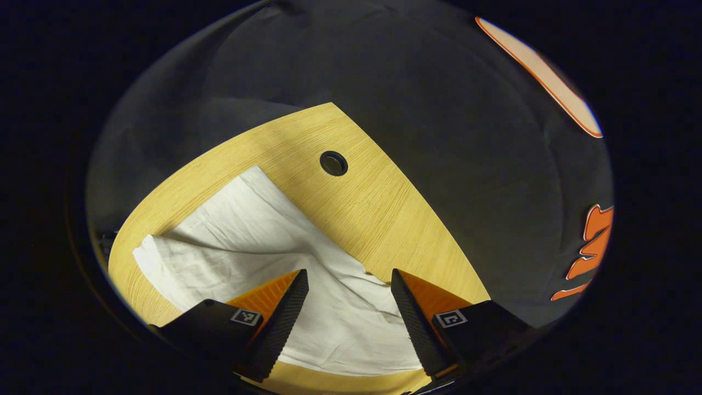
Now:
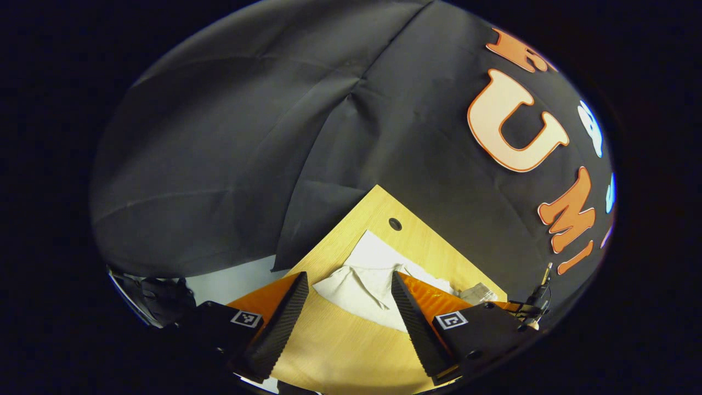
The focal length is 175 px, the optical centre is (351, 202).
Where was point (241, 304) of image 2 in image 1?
on the gripper
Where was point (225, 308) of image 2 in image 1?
on the gripper
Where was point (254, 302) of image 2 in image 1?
on the gripper
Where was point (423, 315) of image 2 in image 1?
on the gripper
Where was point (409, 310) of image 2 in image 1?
on the gripper
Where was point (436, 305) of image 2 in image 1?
on the gripper
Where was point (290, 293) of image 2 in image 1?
on the gripper
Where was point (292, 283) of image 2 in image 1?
on the gripper
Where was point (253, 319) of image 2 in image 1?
on the gripper
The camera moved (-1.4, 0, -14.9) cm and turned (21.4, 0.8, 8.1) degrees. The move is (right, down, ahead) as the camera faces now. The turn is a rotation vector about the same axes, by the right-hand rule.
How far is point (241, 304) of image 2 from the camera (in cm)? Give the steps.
In image 1: it moves with the camera, so can't triangulate
Depth ≈ 7.3 cm
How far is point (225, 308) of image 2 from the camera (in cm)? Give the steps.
In image 1: it moves with the camera, so can't triangulate
Depth ≈ 6.0 cm
